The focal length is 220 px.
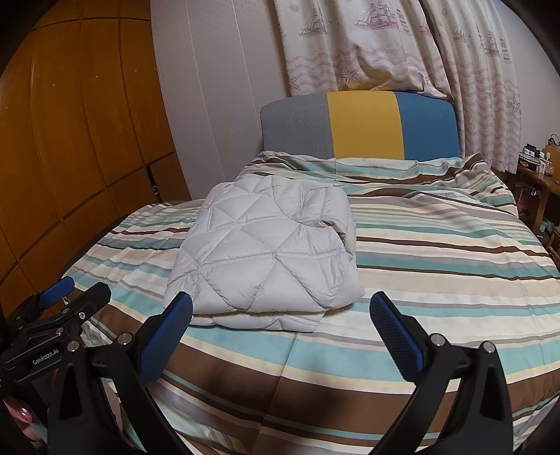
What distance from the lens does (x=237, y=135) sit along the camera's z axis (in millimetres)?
1474

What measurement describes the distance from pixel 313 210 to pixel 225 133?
1445 millimetres

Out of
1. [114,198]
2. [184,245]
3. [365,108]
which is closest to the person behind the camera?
[184,245]

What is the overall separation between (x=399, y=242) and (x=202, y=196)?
181.5 cm

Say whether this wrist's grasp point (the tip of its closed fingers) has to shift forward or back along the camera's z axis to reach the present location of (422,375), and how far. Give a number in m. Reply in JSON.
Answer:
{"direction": "back", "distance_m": 0.077}

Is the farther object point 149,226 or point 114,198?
point 114,198

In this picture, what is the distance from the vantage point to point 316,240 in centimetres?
29.1

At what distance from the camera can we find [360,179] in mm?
915

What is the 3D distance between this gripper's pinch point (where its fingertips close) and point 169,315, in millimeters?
68

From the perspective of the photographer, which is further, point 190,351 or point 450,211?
point 450,211

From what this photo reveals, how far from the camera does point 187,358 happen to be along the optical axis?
253mm

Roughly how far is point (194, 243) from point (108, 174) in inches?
50.93

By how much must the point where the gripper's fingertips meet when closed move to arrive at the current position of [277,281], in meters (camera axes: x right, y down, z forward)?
(-0.004, 0.020, 0.126)

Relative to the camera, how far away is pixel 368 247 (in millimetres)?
407

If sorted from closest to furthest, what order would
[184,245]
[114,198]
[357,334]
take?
[357,334] → [184,245] → [114,198]

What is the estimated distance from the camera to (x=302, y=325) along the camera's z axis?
26.5cm

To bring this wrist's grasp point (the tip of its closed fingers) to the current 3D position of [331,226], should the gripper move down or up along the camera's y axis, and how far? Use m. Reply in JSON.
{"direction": "up", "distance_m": 0.048}

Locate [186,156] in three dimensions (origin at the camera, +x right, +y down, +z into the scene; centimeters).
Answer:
(-82.2, -68.7, 169.8)

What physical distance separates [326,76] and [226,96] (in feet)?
2.400

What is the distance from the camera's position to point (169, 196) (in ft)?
5.440

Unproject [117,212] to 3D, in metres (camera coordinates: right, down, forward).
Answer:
(-1.092, -0.148, 1.153)

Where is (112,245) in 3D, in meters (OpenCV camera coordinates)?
(-0.617, 0.038, 0.624)

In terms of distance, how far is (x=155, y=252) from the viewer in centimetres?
52.1

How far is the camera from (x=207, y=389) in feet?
0.704

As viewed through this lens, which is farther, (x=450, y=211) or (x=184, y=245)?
(x=450, y=211)

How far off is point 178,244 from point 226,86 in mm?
1334

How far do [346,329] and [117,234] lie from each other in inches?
34.15
